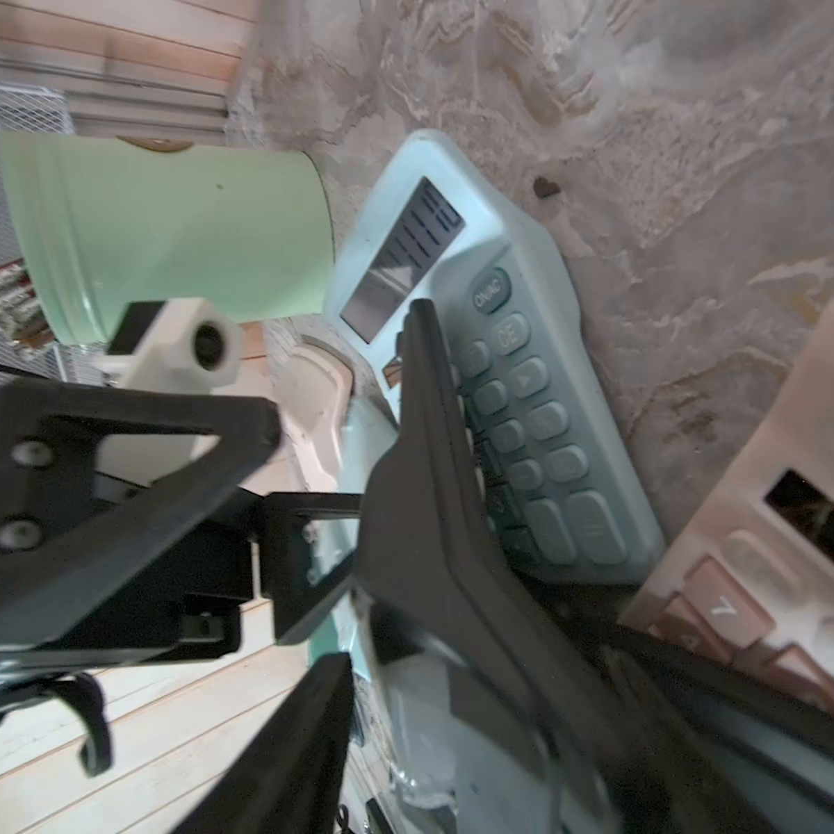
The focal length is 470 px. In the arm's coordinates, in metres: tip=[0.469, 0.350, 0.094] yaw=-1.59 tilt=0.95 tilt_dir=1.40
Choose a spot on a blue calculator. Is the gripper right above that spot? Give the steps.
Blue calculator: pixel (440, 241)
Going straight down, the gripper lands at: (637, 576)
Error right in the image ≈ -0.081 m
Error up in the image ≈ 0.077 m
Image right, in the arm's axes = (cos(yaw), sin(yaw)) = (cos(-1.59), sin(-1.59)) = (-0.019, -1.000)
Image up, in the arm's axes = (-sin(yaw), cos(yaw)) = (1.000, -0.019)
Move = error right * image right + error up * image up = -0.081 * (-0.019, -1.000) + 0.077 * (1.000, -0.019) = (0.079, 0.080) m
New position = tip + move = (0.469, 0.350) + (0.079, 0.080) = (0.548, 0.430) m
Length of the move = sqrt(0.079^2 + 0.080^2) = 0.112 m
Lined up (within 0.02 m)? 0.112 >= 0.02, so no
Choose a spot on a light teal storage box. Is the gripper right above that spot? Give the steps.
Light teal storage box: pixel (139, 224)
Going straight down, the gripper lands at: (637, 576)
Error right in the image ≈ -0.261 m
Error up in the image ≈ 0.084 m
Image right, in the arm's axes = (cos(yaw), sin(yaw)) = (cos(-1.59), sin(-1.59)) = (-0.019, -1.000)
Image up, in the arm's axes = (-sin(yaw), cos(yaw)) = (1.000, -0.019)
Move = error right * image right + error up * image up = -0.261 * (-0.019, -1.000) + 0.084 * (1.000, -0.019) = (0.089, 0.259) m
New position = tip + move = (0.469, 0.350) + (0.089, 0.259) = (0.558, 0.609) m
Length of the move = sqrt(0.089^2 + 0.259^2) = 0.274 m
Lined up (within 0.02 m)? 0.274 >= 0.02, so no
